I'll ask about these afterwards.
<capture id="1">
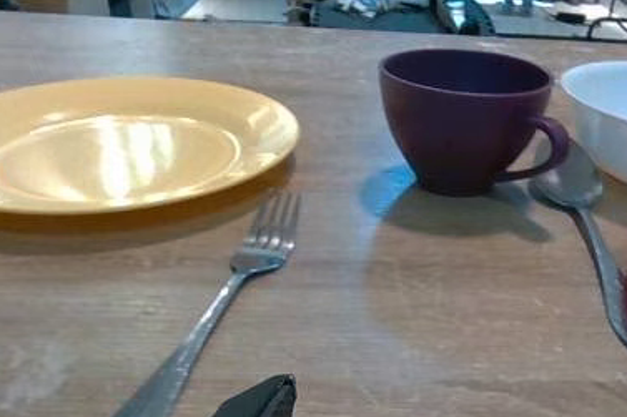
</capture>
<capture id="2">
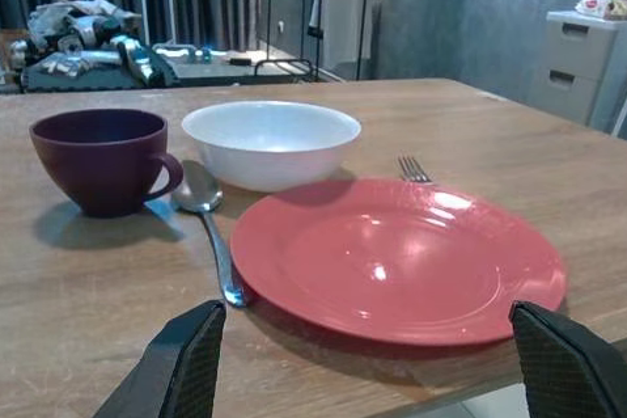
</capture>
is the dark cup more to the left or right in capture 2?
Left

